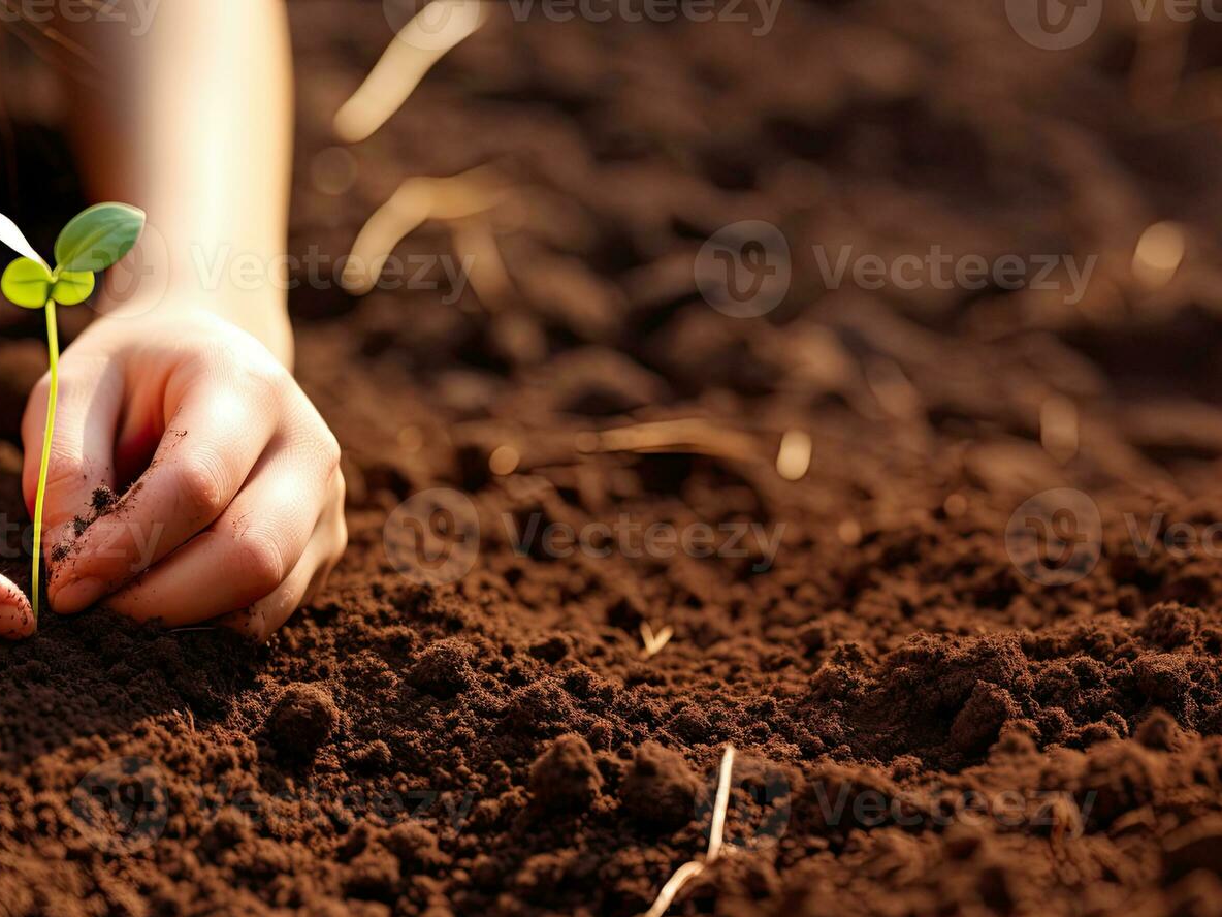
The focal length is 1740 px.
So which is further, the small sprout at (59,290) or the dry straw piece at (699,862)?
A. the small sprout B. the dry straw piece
A
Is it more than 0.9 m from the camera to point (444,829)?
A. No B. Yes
A
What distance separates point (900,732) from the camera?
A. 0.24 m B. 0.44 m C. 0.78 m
B
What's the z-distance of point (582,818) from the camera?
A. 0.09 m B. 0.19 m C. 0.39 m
C
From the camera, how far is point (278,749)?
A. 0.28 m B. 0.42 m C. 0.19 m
B
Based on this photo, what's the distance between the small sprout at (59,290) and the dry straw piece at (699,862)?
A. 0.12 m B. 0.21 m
B
